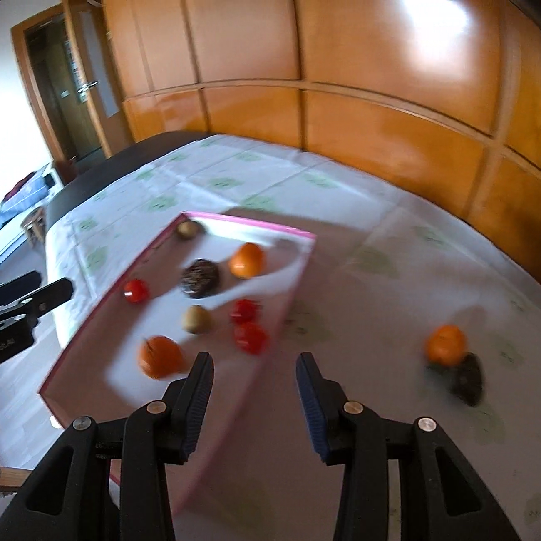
To swap the orange at pixel <447, 344> and the red tomato at pixel <251, 338>, which way should someone at the camera slide the orange at pixel <447, 344>, left or right?
left
Gust hitting the orange at pixel <447, 344> on its outward-facing side: would it move right or left in the photo?
left
Would cropping away the right half of the photo leave the part of the pink-rimmed shallow box at pixel <96, 378> in it?
yes
Which way, right or left, should the pink-rimmed shallow box at pixel <96, 378> be pushed, as seen from the camera, to bring it to the middle of the picture?
right
